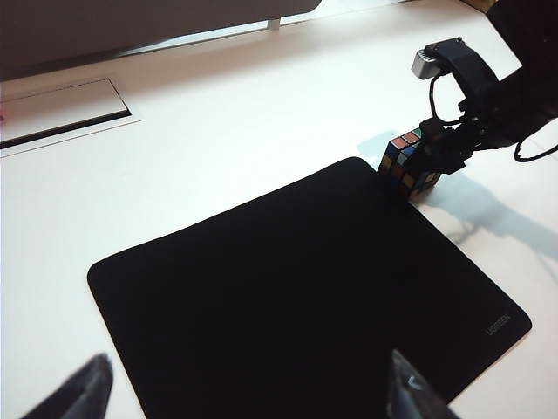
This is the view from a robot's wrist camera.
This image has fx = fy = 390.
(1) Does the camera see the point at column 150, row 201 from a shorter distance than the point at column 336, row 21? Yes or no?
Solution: Yes.
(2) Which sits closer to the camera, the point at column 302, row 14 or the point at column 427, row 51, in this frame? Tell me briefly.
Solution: The point at column 427, row 51 is closer to the camera.
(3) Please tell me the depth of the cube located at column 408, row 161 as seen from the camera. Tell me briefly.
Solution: About 47.8 centimetres from the camera.
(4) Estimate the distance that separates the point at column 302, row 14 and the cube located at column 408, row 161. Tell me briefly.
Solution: I'd say 48.2 centimetres.
